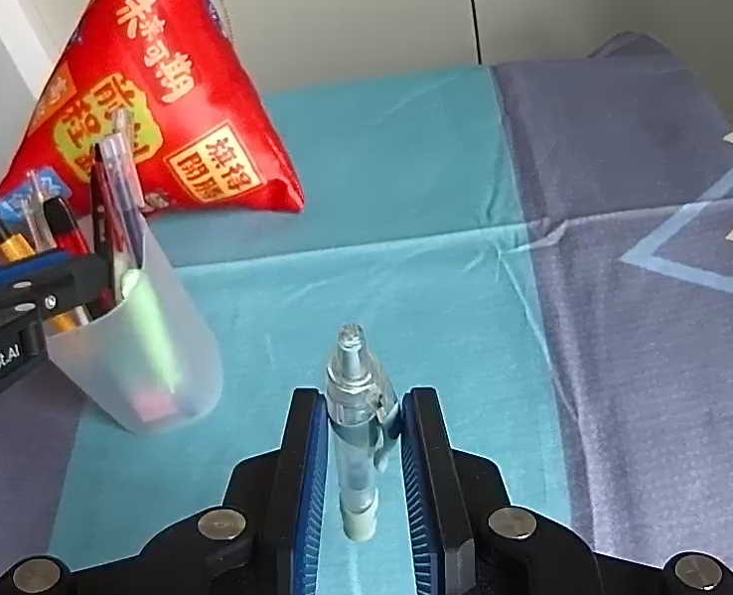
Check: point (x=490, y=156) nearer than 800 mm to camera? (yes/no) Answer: Yes
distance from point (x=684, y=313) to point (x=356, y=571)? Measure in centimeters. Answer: About 20 cm
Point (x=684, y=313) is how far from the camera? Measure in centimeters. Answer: About 28 cm
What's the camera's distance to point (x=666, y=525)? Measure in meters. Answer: About 0.22 m
